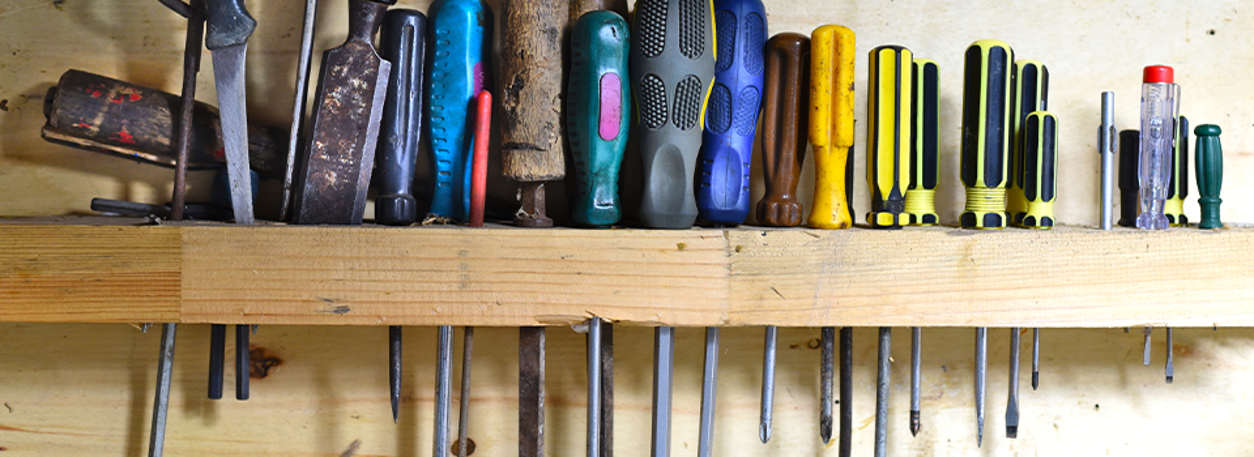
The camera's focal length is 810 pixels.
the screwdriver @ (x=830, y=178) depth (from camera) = 394 mm
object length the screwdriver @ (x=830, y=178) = 207 mm
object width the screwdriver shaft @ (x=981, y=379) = 5 mm
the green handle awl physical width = 13 mm
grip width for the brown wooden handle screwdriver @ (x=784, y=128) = 22 mm
